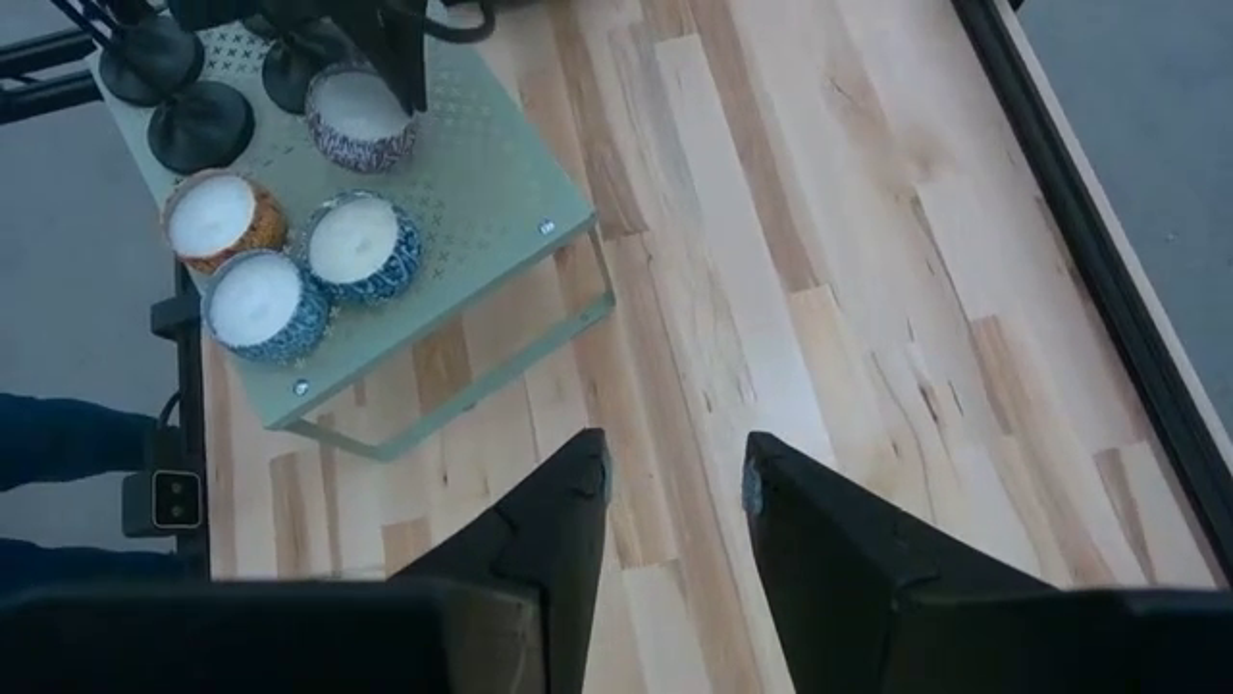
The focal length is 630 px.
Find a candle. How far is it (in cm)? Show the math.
Location: (255, 299)
Endpoints: (214, 334), (294, 267)
Size in the image = sqrt((294 - 214)^2 + (334 - 267)^2) = 104 px
Actual size: about 5.5 cm
Distance = focal length * actual size / size in the image = 630 * 5.5 / 104 = 33.3 cm
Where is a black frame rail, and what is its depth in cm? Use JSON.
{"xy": [1176, 415], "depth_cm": 44.3}
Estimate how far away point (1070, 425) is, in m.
0.460
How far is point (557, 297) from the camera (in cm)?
52.6
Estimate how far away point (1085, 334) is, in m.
0.476
